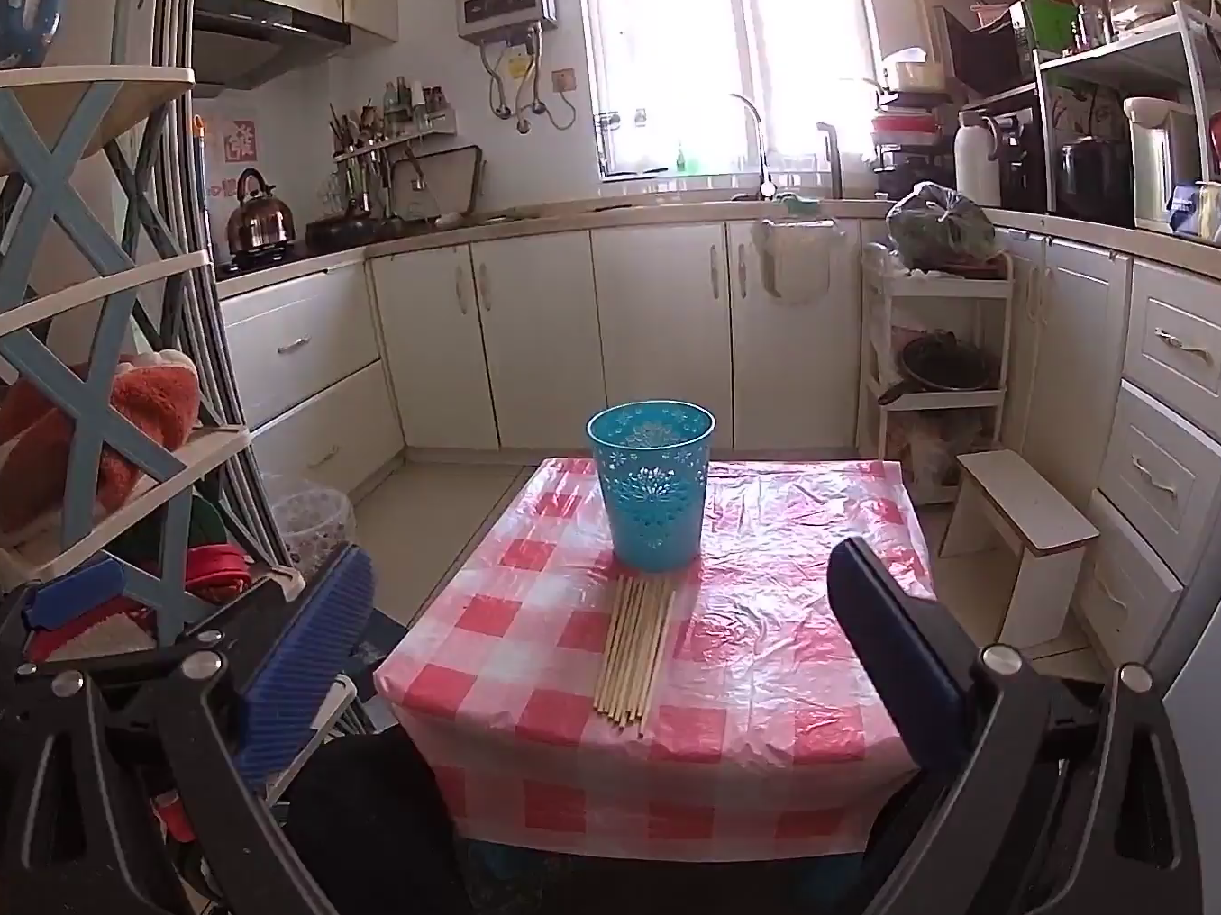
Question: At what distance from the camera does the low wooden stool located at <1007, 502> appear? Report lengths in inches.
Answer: 32 in

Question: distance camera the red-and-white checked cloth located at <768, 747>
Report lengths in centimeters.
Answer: 33 cm

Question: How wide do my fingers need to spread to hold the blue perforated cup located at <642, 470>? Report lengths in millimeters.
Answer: 106 mm

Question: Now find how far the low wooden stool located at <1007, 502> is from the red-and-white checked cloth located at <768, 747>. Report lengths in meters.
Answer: 0.80 m

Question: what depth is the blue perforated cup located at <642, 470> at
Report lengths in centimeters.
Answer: 53 cm

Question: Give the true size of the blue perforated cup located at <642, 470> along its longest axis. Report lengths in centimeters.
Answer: 19 cm

